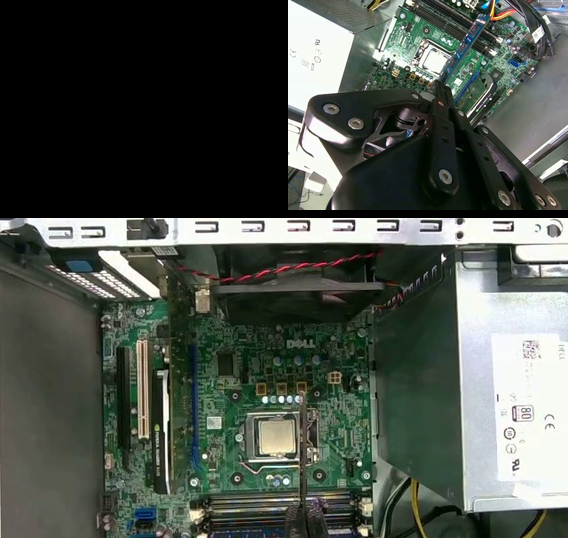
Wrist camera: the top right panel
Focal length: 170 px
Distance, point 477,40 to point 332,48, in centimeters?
approximately 22cm
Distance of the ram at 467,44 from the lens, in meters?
approximately 0.17m
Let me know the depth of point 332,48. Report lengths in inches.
approximately 6in
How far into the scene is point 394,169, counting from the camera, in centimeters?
approximately 7cm
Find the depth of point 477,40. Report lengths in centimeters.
approximately 28cm
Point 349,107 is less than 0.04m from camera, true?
nope
